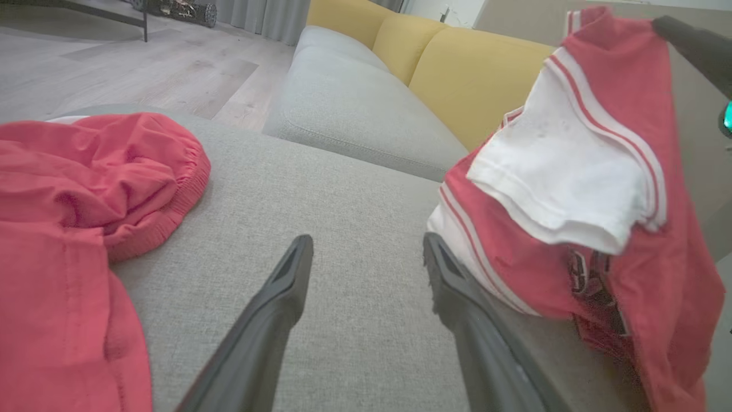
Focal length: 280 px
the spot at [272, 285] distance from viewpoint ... 8.0 cm
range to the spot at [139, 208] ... 18.0 cm
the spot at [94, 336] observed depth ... 12.8 cm
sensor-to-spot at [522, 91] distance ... 73.0 cm
